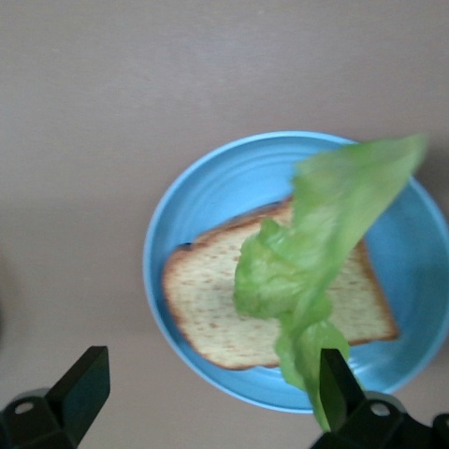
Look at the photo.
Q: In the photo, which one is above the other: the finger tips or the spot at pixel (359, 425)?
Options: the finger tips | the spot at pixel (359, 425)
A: the finger tips
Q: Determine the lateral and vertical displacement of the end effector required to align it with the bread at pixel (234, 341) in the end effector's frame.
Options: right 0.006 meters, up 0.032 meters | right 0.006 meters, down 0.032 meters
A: right 0.006 meters, down 0.032 meters
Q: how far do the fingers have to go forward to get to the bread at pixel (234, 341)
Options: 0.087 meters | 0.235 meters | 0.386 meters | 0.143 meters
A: 0.087 meters
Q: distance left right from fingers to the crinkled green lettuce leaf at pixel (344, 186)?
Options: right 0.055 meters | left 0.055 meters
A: right 0.055 meters
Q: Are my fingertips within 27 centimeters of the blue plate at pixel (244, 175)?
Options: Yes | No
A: Yes
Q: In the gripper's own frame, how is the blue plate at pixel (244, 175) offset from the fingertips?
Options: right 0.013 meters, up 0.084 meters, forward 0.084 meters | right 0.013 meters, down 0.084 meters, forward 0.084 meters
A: right 0.013 meters, up 0.084 meters, forward 0.084 meters
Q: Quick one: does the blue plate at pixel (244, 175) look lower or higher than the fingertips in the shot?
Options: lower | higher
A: higher
